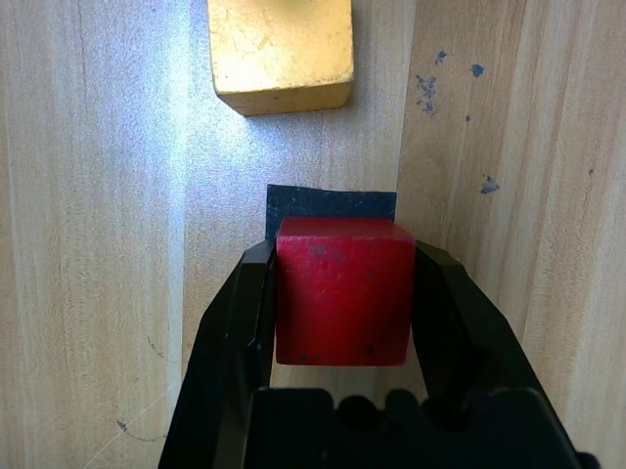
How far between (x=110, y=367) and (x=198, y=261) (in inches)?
2.39

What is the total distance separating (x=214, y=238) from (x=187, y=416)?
0.092 m

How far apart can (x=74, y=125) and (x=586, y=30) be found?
18.9 cm

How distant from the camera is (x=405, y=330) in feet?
0.378

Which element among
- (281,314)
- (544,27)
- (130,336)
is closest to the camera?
(281,314)

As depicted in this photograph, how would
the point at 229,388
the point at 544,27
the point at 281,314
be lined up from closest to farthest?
the point at 229,388
the point at 281,314
the point at 544,27

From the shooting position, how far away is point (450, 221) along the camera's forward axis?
0.483 ft

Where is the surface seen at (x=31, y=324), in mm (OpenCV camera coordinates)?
(-114, 38, 159)

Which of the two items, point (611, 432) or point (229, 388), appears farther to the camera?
point (611, 432)

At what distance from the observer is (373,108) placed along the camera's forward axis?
142mm

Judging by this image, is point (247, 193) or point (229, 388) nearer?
point (229, 388)

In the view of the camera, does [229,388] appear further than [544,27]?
No

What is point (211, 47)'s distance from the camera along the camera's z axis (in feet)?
0.343

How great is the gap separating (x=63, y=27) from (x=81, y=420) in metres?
0.158

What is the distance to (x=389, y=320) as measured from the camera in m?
0.114

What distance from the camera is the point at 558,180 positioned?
144 millimetres

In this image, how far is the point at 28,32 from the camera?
0.142 meters

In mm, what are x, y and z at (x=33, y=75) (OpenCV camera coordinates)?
(-103, -59, 144)

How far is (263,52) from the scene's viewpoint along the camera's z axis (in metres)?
0.104

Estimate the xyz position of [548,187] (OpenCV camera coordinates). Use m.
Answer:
(0.090, -0.017, 0.144)

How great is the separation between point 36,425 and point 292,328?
136 mm

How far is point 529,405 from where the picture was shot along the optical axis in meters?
0.062

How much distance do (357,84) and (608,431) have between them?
173mm
